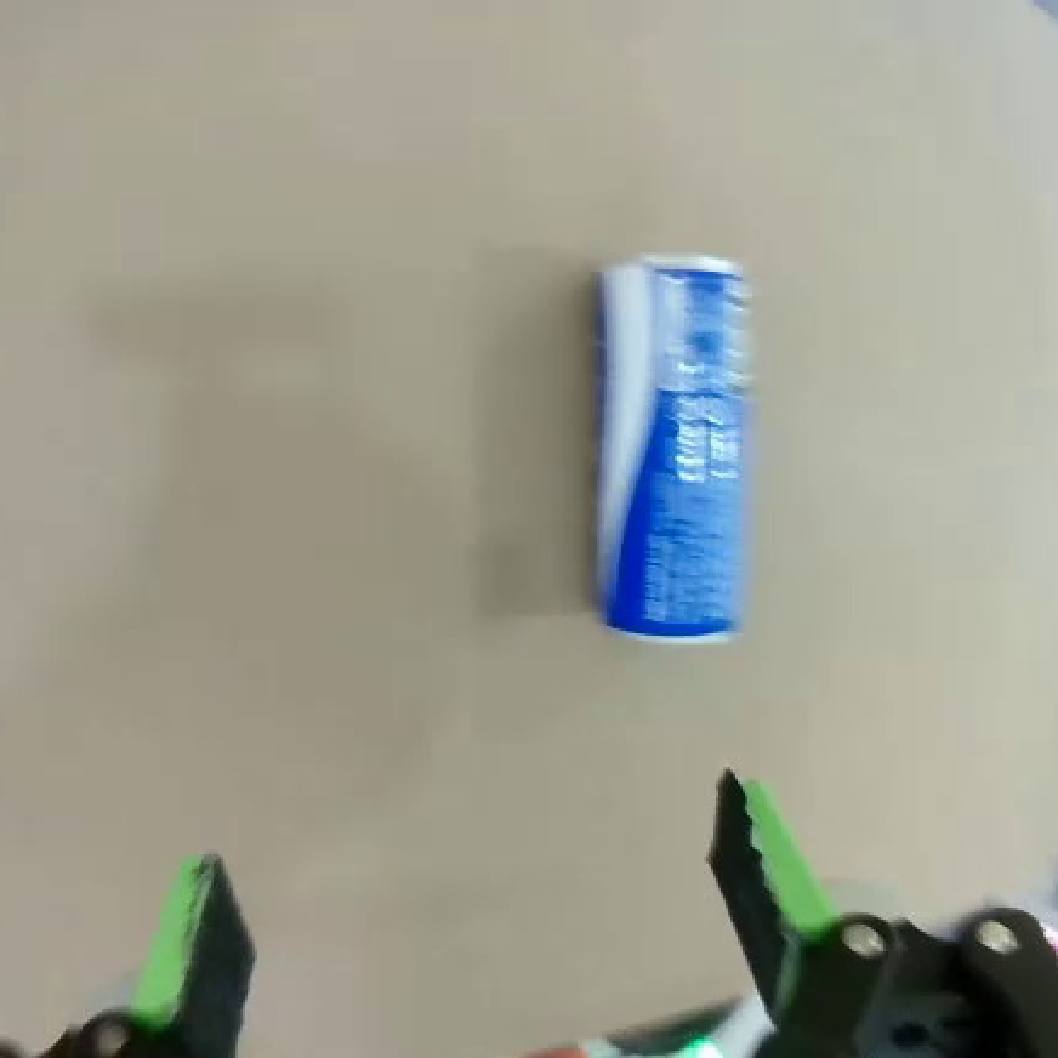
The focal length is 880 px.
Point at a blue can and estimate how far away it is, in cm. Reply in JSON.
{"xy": [670, 314], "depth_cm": 27.7}
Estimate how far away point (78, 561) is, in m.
0.278
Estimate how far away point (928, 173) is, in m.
0.360
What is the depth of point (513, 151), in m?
0.293
